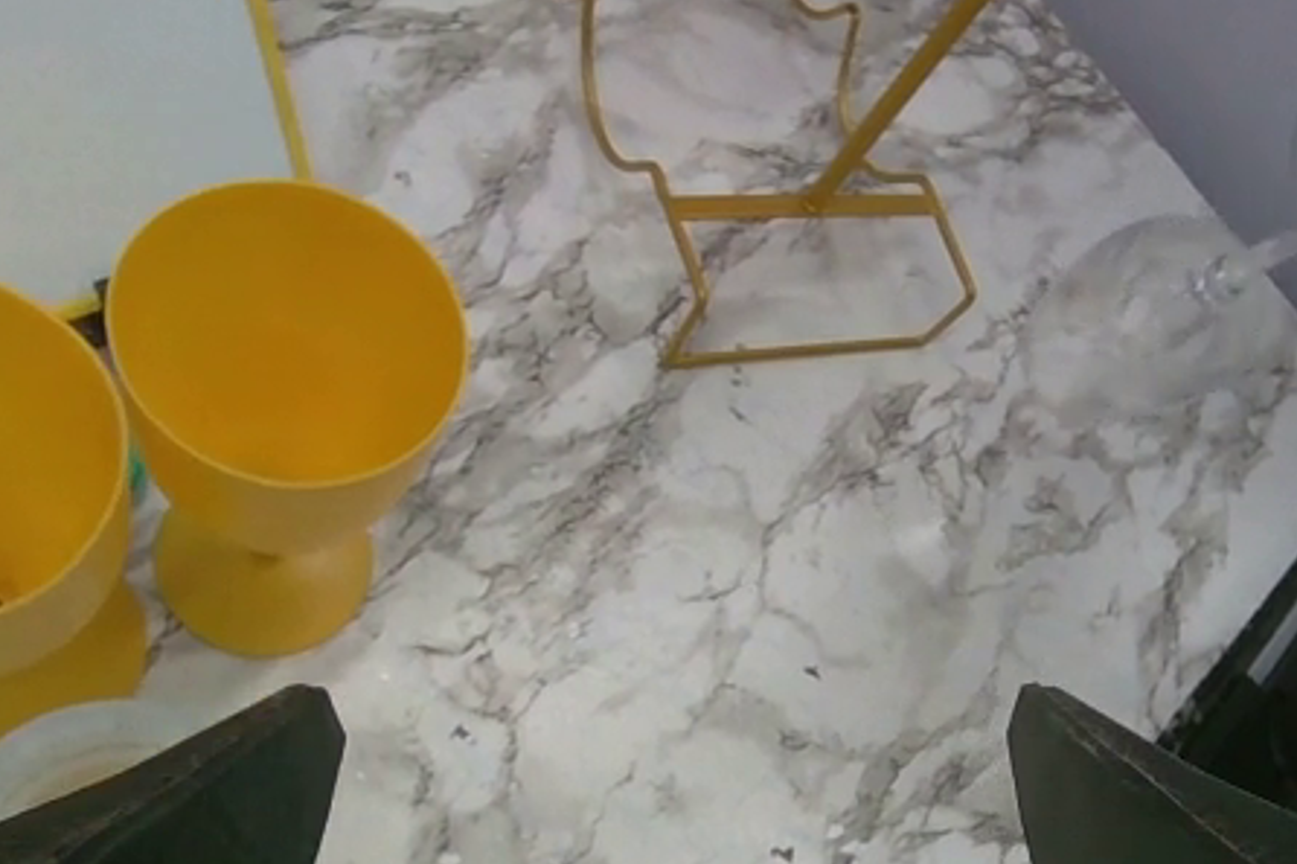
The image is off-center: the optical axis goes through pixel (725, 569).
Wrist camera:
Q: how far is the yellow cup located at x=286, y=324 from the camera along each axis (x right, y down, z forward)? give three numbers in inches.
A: (-5.0, -2.8, 12.8)
